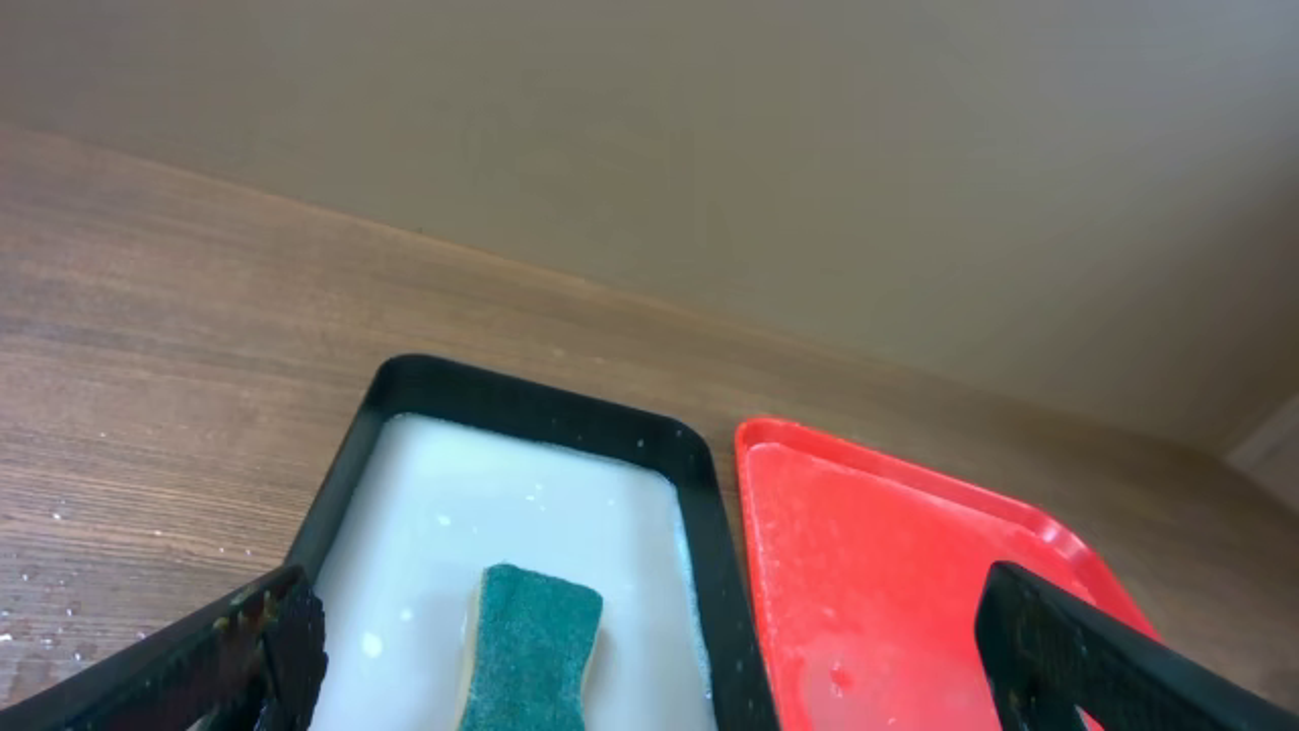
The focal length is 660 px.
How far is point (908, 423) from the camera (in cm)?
60.5
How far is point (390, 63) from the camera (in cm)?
50.1
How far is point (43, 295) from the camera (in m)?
0.352
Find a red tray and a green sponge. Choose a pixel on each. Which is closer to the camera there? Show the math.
Red tray: at (877, 537), depth ≈ 43.0 cm
Green sponge: at (534, 612), depth ≈ 25.9 cm
Comparison: 25.9 < 43.0
Closer: green sponge
